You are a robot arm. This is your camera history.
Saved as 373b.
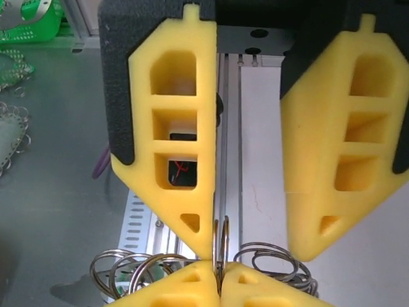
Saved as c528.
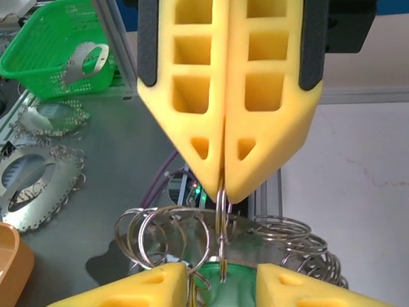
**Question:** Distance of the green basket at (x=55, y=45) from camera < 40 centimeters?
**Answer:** No.

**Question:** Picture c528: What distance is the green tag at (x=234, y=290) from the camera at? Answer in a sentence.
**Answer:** The estimated depth of the green tag at (x=234, y=290) from the camera is 10.6 centimeters.

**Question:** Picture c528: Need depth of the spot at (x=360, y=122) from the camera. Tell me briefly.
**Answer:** The depth of the spot at (x=360, y=122) is 59.6 centimeters.

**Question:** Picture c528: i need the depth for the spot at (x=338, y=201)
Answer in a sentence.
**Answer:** The spot at (x=338, y=201) appears at a camera distance of 49.4 centimeters.

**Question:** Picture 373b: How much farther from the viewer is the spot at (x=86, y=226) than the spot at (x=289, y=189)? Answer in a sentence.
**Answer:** The extra depth of the spot at (x=86, y=226) over the spot at (x=289, y=189) is 35.7 centimeters.

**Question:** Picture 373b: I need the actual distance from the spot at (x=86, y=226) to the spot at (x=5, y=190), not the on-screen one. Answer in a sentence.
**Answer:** The segment joining the spot at (x=86, y=226) and the spot at (x=5, y=190) has a length of 15.0 centimeters.

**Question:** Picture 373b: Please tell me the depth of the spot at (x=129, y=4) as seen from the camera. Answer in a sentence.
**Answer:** The spot at (x=129, y=4) has a depth from the camera of 7.1 centimeters.

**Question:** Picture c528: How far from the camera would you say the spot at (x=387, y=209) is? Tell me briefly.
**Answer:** The depth of the spot at (x=387, y=209) is 47.1 centimeters.

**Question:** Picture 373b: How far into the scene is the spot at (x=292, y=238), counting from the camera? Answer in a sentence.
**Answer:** The distance between the lens and the spot at (x=292, y=238) is 9.9 centimeters.

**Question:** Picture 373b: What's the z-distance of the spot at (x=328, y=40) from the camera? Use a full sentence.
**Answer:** The distance between the camera and the spot at (x=328, y=40) comes out to 8.2 centimeters.

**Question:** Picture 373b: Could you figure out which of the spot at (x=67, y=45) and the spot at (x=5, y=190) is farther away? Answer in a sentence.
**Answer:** Of the spot at (x=67, y=45) and the spot at (x=5, y=190), the one with the larger depth is the spot at (x=67, y=45).

